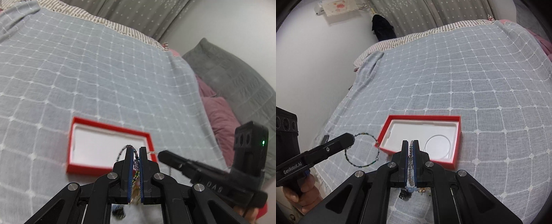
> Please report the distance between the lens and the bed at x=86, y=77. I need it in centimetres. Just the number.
39.3
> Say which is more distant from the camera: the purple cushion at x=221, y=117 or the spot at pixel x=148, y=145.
purple cushion at x=221, y=117
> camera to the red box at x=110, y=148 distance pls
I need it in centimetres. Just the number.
23.1
